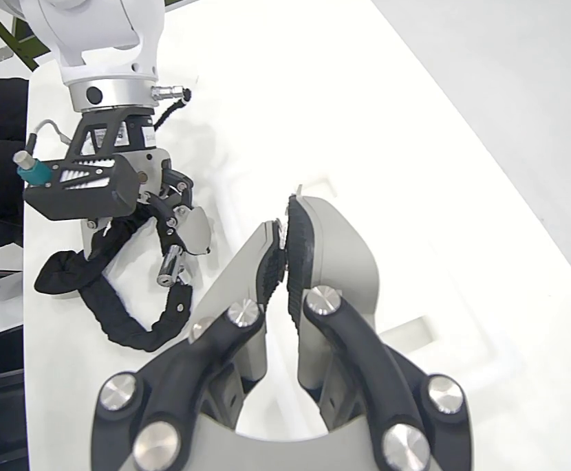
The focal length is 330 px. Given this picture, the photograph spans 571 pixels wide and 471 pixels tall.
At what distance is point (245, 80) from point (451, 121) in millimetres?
298

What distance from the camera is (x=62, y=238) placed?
434 millimetres

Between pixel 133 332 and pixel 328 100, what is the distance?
0.37 meters

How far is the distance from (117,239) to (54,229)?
0.12m

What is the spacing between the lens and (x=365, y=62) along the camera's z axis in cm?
46.1

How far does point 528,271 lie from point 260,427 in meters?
0.31

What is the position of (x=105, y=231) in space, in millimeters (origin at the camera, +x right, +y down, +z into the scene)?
(-220, -4, 399)

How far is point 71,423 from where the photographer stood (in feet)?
1.15

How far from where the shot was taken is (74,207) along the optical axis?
0.23m

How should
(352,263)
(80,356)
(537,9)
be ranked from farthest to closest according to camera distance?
(537,9)
(80,356)
(352,263)

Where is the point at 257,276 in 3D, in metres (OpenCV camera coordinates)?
(-0.010, 0.013, 0.103)

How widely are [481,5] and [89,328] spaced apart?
1780 mm

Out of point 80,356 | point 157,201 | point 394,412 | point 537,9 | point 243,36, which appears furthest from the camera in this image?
point 537,9

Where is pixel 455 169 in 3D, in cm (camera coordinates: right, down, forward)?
(20.0, -7.8, 37.9)

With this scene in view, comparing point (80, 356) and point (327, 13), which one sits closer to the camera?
point (80, 356)

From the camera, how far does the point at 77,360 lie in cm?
37.3

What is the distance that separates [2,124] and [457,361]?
2.819 feet

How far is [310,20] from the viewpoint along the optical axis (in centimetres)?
51.0

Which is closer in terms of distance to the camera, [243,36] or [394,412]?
[394,412]

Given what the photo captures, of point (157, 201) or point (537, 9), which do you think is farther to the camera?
point (537, 9)

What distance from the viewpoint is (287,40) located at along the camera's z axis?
0.50m

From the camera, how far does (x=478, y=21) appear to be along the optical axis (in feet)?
4.15

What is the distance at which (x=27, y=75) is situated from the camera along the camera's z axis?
1.46m
